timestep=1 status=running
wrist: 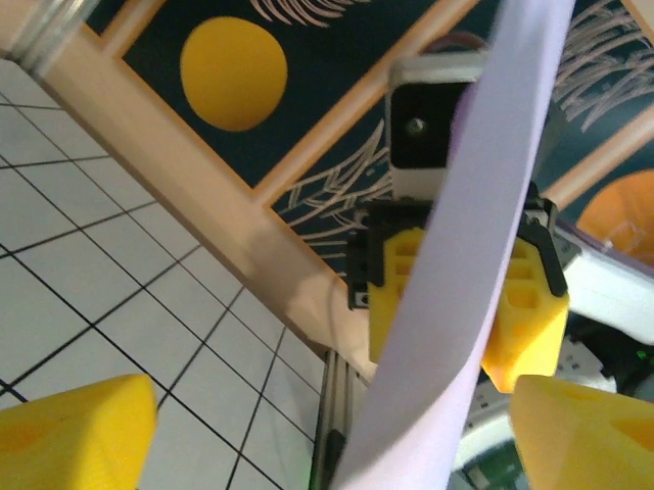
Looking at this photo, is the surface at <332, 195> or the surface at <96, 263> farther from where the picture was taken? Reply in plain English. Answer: The surface at <332, 195> is deeper.
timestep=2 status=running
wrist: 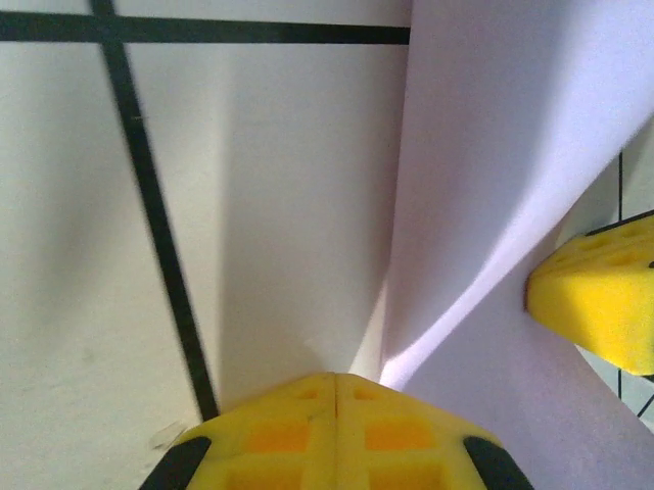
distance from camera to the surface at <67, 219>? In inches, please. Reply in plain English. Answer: Around 2.4in.
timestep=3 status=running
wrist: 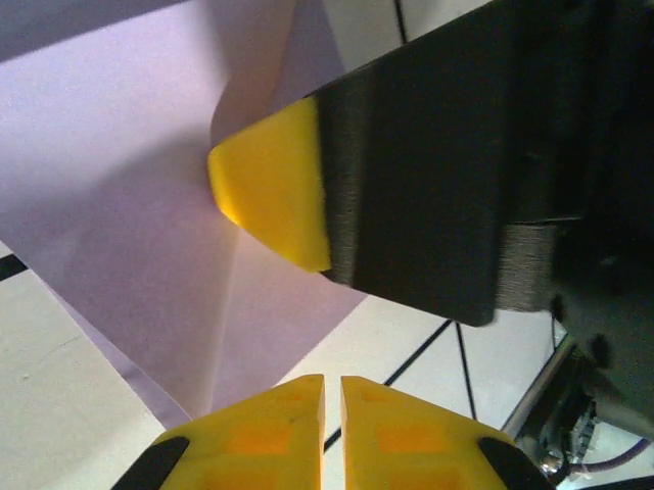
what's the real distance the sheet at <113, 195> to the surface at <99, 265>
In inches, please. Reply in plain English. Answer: About 0.6in apart.
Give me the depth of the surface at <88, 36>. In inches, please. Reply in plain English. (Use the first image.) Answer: About 26.4in from the camera.
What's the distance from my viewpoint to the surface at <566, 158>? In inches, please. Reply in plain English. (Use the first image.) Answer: Looks like 25.7in.
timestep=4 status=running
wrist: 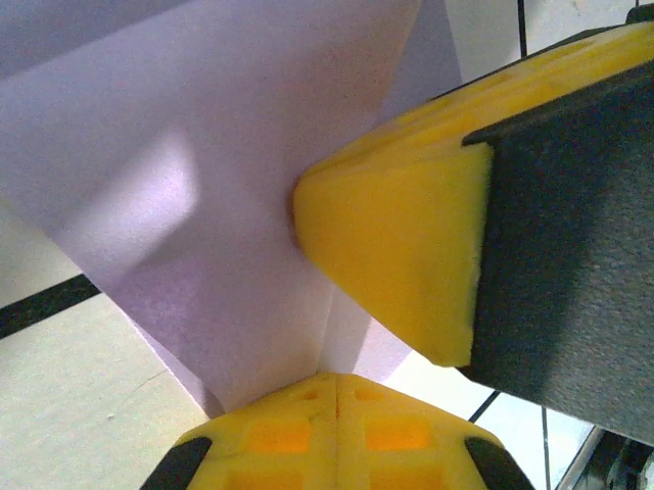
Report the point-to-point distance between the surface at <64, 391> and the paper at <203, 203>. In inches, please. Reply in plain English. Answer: I get 1.4in.
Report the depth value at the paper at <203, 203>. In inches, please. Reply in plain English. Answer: Somewhere near 2.7in.
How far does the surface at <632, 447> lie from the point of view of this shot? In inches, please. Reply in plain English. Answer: I'd estimate 10.4in.
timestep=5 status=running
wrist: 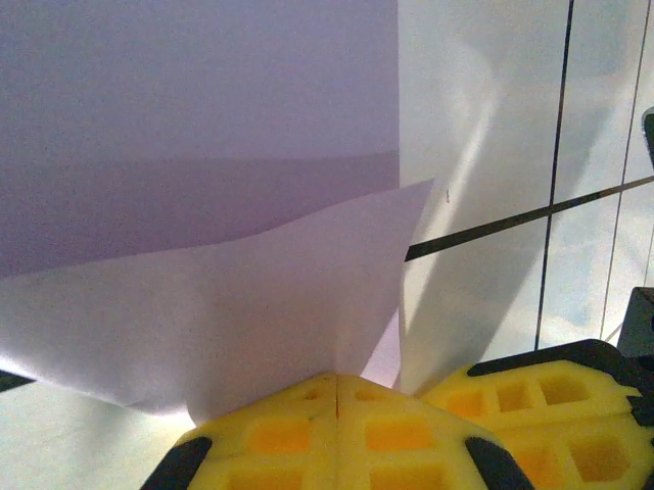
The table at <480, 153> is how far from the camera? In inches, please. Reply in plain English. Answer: Maybe 4.8in.
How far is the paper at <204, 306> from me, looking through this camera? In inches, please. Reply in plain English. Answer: About 2.8in from the camera.
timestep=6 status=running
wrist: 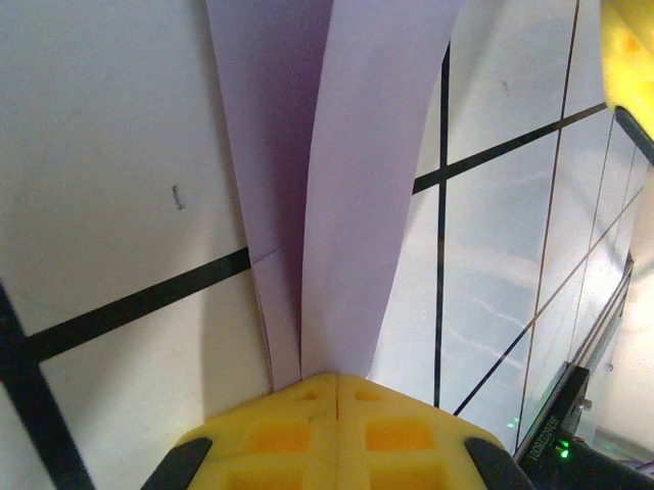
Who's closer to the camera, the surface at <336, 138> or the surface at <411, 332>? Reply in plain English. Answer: The surface at <336, 138> is nearer.
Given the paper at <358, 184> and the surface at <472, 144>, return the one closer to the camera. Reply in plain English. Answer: The closer one is the paper at <358, 184>.
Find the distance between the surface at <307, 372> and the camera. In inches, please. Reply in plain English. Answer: 3.5in from the camera.
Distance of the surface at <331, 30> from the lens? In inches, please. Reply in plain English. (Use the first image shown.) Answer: About 25.4in from the camera.
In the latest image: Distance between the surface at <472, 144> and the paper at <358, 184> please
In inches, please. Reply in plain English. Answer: I'd say 2.1in.
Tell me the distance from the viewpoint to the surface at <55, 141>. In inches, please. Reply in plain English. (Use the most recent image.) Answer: It's about 1.8in away.
